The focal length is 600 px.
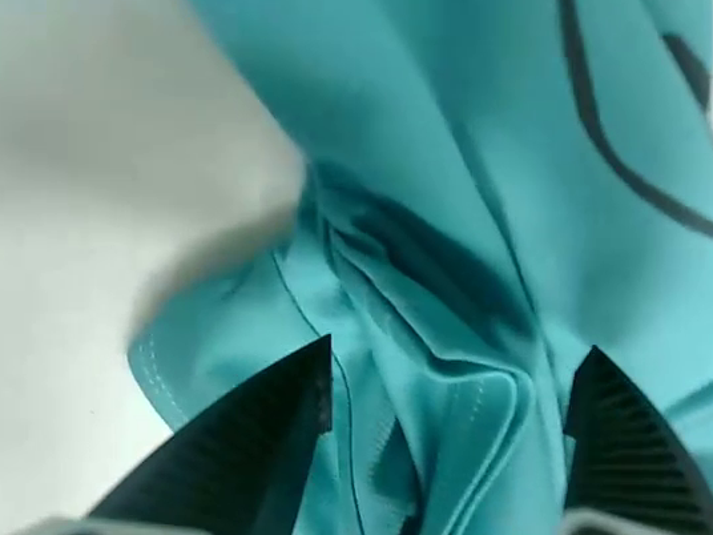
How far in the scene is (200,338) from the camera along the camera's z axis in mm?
144

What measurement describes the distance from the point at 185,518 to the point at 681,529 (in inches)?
2.55

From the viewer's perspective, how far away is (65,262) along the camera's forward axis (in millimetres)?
150

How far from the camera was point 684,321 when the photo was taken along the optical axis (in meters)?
0.140

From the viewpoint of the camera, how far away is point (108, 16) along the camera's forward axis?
124 mm

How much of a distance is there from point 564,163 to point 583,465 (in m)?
0.066

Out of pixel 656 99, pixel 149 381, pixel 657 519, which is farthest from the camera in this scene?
pixel 149 381

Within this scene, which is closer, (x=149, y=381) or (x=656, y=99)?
(x=656, y=99)

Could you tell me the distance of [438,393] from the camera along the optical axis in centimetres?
14.4

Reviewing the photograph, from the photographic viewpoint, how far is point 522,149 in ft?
0.416

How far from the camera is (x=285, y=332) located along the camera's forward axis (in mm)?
141

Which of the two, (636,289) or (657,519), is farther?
(636,289)

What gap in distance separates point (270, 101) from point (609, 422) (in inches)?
3.62

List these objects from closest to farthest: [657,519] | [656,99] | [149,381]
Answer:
[657,519]
[656,99]
[149,381]

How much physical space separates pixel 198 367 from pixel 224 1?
81mm

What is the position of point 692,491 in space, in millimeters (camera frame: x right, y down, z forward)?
(46, 31, 81)

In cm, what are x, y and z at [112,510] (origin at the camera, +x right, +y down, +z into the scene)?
(-3.3, 3.3, 8.2)

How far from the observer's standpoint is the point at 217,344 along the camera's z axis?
14.3 cm

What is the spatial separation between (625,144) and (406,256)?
0.172ft

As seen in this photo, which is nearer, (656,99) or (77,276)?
(656,99)

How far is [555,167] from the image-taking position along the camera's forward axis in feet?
0.421

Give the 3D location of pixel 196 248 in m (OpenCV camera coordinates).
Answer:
(-0.039, -0.005, 0.147)
